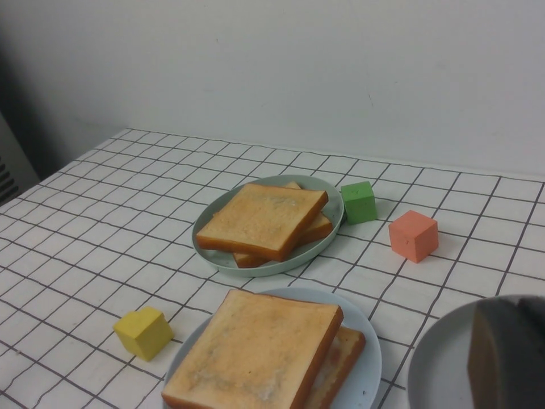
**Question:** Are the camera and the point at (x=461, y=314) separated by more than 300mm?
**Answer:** yes

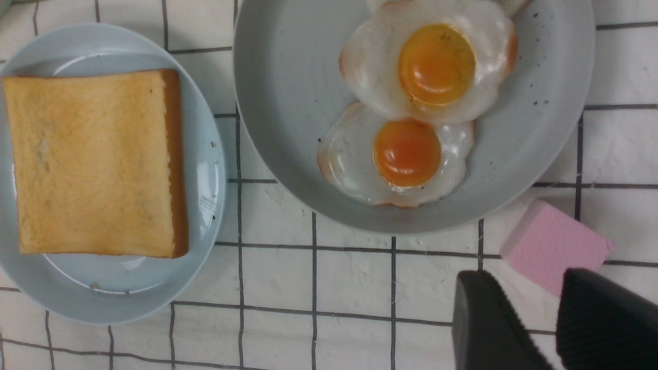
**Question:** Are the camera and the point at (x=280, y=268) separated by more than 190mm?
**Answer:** yes

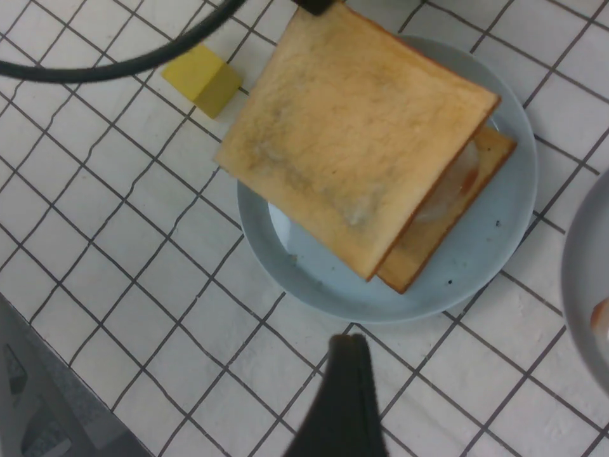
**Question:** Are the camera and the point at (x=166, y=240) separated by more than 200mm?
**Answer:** yes

